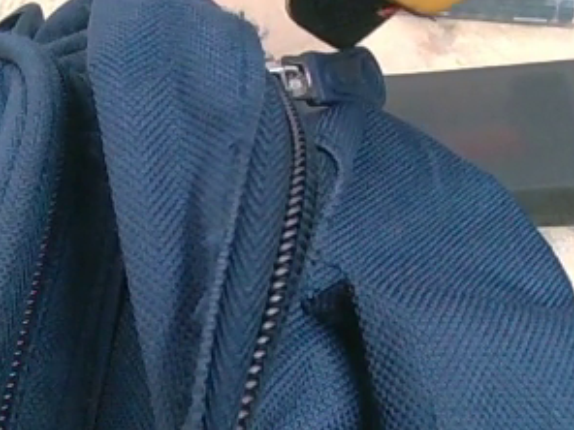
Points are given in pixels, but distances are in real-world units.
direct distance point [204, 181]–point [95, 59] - 1.0 inches.
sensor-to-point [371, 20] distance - 6.1 inches.
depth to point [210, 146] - 3.8 inches.
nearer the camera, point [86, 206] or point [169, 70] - Point [169, 70].
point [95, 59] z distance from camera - 4.0 inches.
